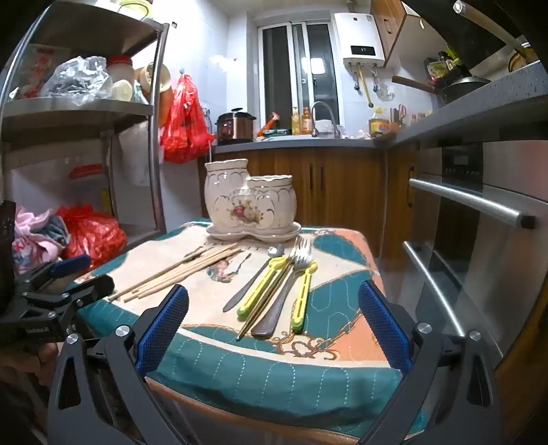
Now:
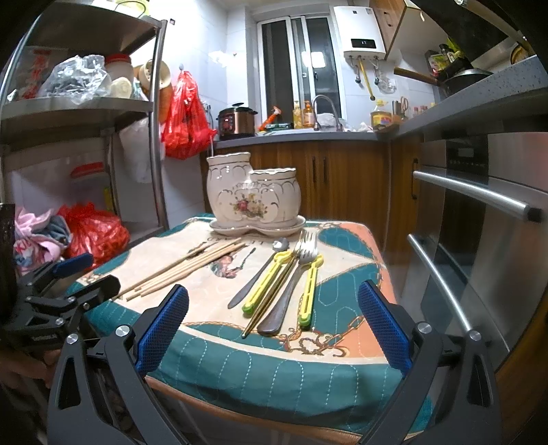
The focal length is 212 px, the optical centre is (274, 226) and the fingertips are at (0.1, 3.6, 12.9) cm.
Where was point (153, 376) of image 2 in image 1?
[150, 376]
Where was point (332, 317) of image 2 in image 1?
[324, 322]
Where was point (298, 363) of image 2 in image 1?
[290, 365]
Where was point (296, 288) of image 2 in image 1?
[289, 293]
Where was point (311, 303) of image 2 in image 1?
[304, 307]
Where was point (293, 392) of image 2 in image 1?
[285, 393]
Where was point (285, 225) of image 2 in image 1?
[280, 231]
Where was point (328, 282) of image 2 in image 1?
[321, 288]
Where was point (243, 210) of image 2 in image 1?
[239, 216]
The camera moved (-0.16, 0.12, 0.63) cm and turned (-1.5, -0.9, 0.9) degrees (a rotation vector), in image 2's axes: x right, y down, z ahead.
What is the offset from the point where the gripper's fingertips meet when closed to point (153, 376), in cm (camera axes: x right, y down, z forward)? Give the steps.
Same point in image 1: (150, 376)
Lens distortion: too large to triangulate
Depth by eye: about 11.6 cm
Right of the camera: about -9.7 cm
Down from the camera: about 12.0 cm
From the fingertips = (right, down, depth) - fingertips = (-9.7, 12.0, 11.6) - (0.1, 3.6, 12.9) = (-9.8, 8.4, -1.3) cm
Between the fingers? no
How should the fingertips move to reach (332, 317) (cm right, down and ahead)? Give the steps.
Same point in image 1: (324, 322)
Lens distortion: small
With the camera's turn undone = (324, 322) rotated by (1.5, 0.9, -0.9) degrees = (328, 315)
Disparity in x = 328 - 332 = -4 px, too small to triangulate
Depth by eye: about 17.4 cm
Right of the camera: about 5.3 cm
Down from the camera: about 8.3 cm
From the fingertips = (right, down, depth) - fingertips = (5.3, 8.3, 17.4) - (0.1, 3.6, 12.9) = (5.2, 4.7, 4.5) cm
Between the fingers? no
